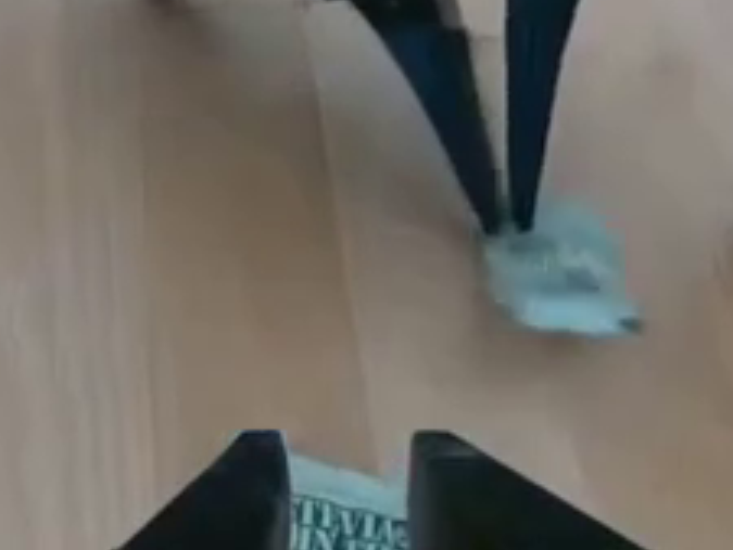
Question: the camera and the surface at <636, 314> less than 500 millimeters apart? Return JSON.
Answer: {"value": true}

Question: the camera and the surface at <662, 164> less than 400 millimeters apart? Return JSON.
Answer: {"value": true}

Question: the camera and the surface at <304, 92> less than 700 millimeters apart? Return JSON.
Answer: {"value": true}

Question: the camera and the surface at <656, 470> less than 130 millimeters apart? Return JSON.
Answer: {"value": false}

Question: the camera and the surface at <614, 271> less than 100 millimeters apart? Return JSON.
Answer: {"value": false}

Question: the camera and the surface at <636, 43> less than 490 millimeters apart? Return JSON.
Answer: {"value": true}

